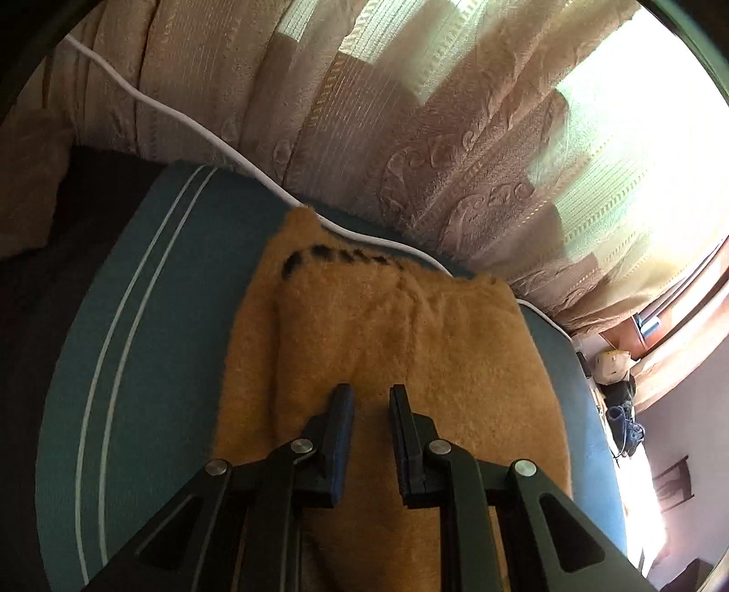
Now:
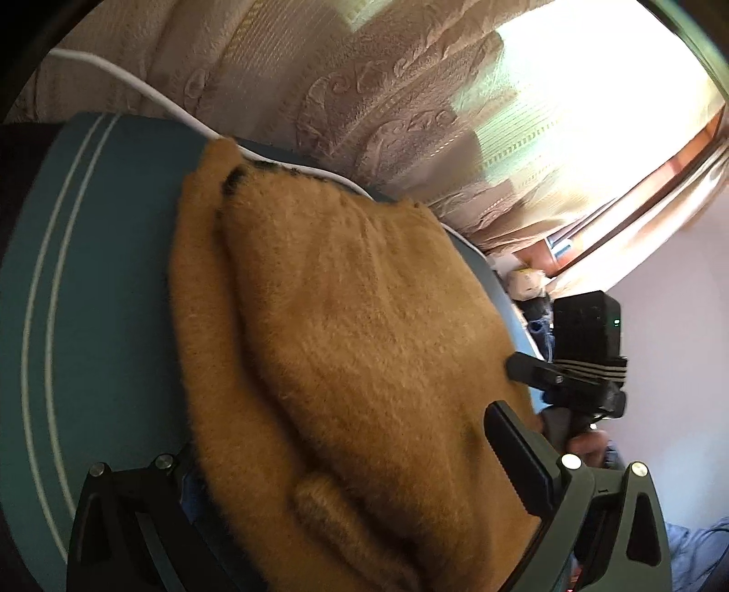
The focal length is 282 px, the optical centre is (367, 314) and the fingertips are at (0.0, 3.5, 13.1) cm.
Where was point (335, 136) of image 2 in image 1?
[416, 210]
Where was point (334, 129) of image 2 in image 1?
[414, 202]
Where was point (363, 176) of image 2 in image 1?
[447, 250]
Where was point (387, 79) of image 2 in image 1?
[457, 154]
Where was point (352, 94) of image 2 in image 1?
[428, 168]
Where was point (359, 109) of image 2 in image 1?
[435, 184]
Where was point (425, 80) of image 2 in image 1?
[498, 152]
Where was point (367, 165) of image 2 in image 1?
[450, 239]
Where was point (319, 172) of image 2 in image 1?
[398, 247]
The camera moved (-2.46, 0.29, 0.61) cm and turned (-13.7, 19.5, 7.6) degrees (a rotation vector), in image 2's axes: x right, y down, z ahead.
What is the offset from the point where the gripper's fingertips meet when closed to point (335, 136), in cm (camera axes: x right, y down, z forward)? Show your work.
Same point in image 1: (416, 210)
Lens distortion: too large to triangulate
Estimated depth ≈ 22.7 cm
Right of the camera ≈ -3.0 cm
Down from the camera ≈ -17.0 cm
From the fingertips = (right, down, depth) - fingertips = (-3.0, -17.0, 22.7) - (0.0, 3.5, 13.1) = (-3.0, -20.5, 9.6) cm
Between the fingers? no
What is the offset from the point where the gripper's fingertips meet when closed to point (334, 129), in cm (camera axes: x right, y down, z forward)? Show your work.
Same point in image 1: (414, 202)
Lens distortion: too large to triangulate
Estimated depth ≈ 21.8 cm
Right of the camera ≈ -3.0 cm
Down from the camera ≈ -17.2 cm
From the fingertips = (right, down, depth) - fingertips = (-3.0, -17.2, 21.8) - (0.0, 3.5, 13.1) = (-3.0, -20.7, 8.7) cm
Between the fingers? no
